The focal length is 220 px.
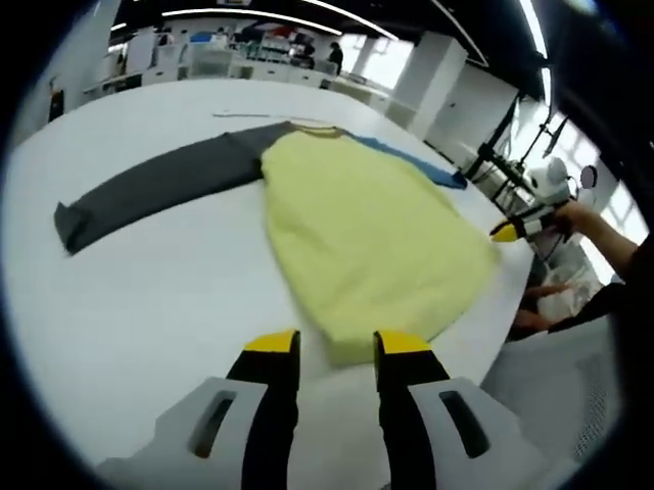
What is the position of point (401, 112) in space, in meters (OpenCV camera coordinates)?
(1.253, -2.467, 3.542)

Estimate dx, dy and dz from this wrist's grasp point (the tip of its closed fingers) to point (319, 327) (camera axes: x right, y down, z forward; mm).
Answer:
(-9, 10, 19)

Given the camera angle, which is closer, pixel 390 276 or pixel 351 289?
pixel 351 289

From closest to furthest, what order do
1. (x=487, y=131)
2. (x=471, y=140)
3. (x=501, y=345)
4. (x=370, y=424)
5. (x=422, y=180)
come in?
(x=370, y=424) < (x=501, y=345) < (x=422, y=180) < (x=487, y=131) < (x=471, y=140)

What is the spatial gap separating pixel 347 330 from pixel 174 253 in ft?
0.483

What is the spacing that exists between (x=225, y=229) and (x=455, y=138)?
16.798 ft

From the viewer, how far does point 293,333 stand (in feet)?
0.338

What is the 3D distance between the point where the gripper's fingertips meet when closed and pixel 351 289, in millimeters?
51

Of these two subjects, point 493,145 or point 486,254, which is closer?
point 486,254

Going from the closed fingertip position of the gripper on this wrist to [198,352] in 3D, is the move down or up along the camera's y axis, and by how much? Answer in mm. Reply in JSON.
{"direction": "down", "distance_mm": 19}

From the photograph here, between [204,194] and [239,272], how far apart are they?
10.3 centimetres

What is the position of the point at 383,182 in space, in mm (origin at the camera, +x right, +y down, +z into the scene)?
(76, -93, 332)

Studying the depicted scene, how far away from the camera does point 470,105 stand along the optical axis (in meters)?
3.334

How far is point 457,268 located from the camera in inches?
9.71

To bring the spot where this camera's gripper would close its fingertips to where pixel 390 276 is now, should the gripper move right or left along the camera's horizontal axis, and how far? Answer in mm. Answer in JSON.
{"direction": "right", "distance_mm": 54}

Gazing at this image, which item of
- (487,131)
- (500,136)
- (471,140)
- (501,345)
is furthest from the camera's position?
(471,140)

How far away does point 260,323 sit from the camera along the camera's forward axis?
0.131m

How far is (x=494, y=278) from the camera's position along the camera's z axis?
270mm

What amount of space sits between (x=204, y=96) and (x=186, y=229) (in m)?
0.541

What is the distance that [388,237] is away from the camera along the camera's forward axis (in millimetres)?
238

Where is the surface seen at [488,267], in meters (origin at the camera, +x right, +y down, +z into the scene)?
(0.244, 0.044, 0.283)

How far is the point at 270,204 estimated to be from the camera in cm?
20.7

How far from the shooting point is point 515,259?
35.7cm

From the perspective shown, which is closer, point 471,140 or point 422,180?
point 422,180

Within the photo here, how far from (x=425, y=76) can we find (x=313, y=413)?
15.485ft

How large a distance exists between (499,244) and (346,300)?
396 millimetres

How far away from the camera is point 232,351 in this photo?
0.110m
